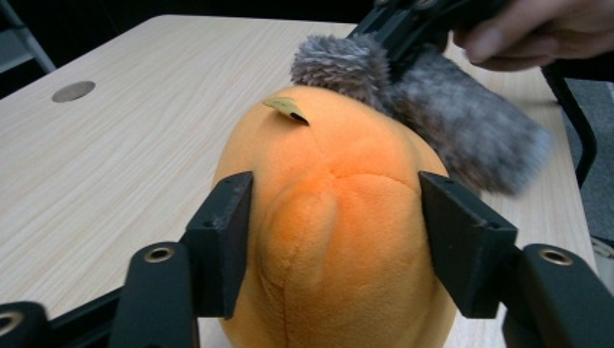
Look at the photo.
How far back from the lens is the small tan tag at x=287, y=109?
A: 9.7 centimetres
B: 4.9 centimetres
=> A: 9.7 centimetres
How far back from the lens is the point at x=80, y=155?
A: 47.9 centimetres
B: 128.1 centimetres
C: 29.3 centimetres
D: 78.3 centimetres
=> C: 29.3 centimetres
How far back from the lens is the point at x=594, y=44?
A: 26.8 centimetres
B: 18.7 centimetres
C: 38.4 centimetres
=> B: 18.7 centimetres
